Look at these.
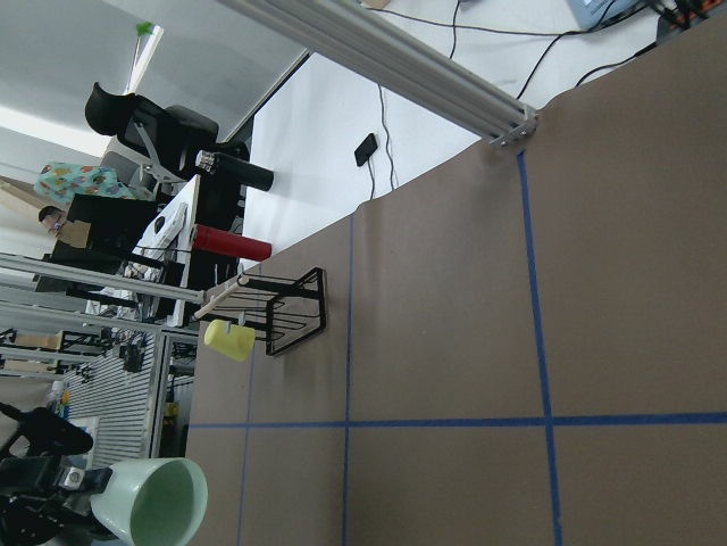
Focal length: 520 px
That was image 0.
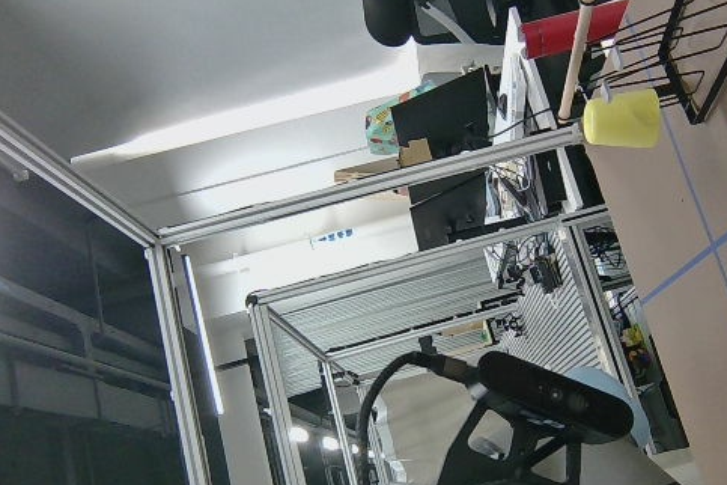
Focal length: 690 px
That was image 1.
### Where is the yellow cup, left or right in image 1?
right

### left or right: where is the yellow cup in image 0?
left

